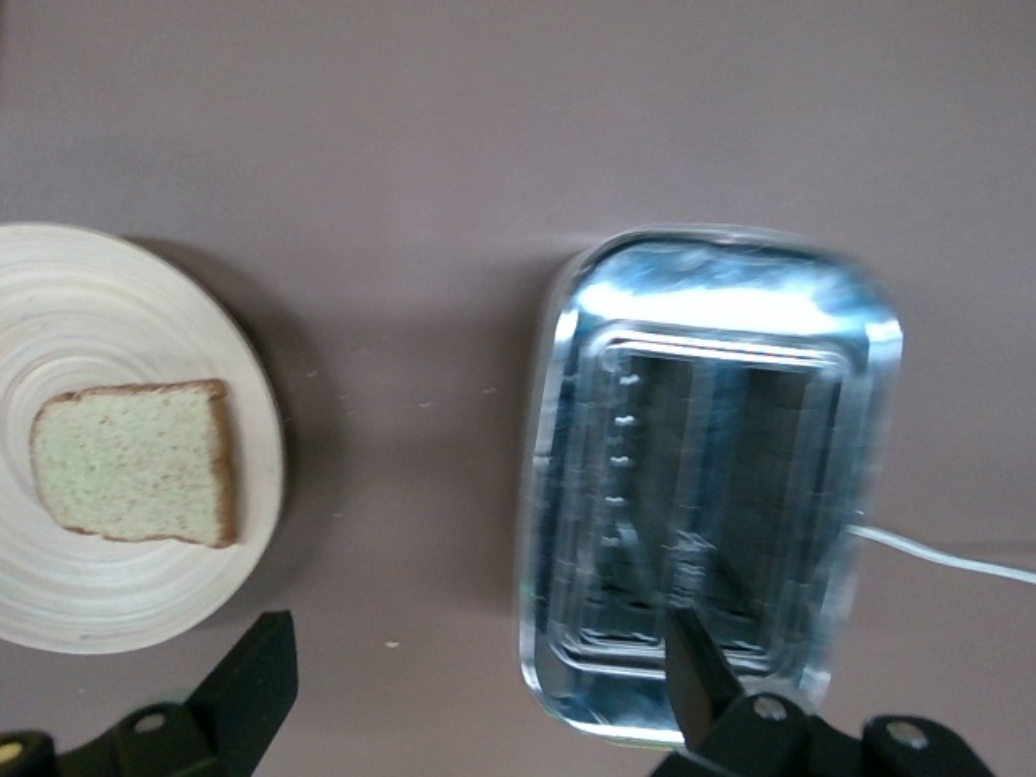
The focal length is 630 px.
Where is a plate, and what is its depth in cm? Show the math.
Location: (94, 311)
Edges: (142, 250), (142, 646)
Apparent size = 646 - 250 = 396 px
Physical size ~ 28.6 cm
Distance from the camera = focal length * physical size / apparent size = 630 * 28.6 / 396 = 45.5 cm
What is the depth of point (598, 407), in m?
0.278
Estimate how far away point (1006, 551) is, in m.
0.477
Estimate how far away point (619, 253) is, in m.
0.268
